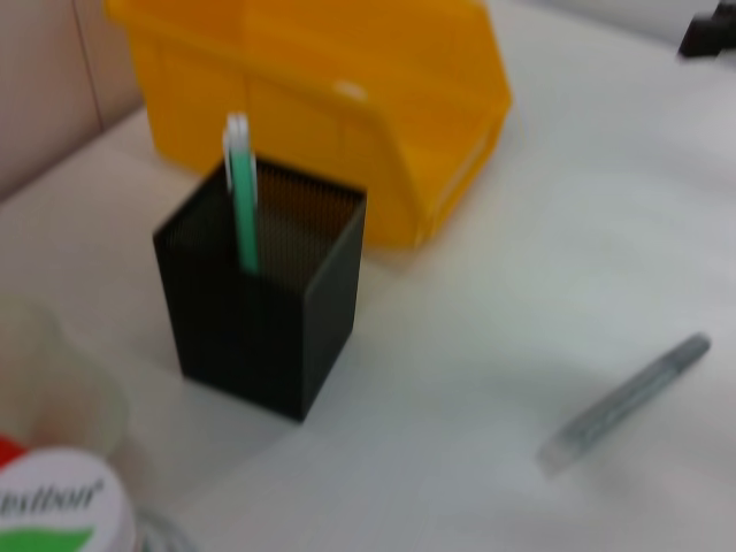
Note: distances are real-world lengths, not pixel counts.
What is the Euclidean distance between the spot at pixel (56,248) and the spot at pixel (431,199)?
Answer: 9 inches
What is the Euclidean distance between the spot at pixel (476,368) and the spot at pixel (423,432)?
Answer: 2 inches
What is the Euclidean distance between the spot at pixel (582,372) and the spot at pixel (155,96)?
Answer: 12 inches
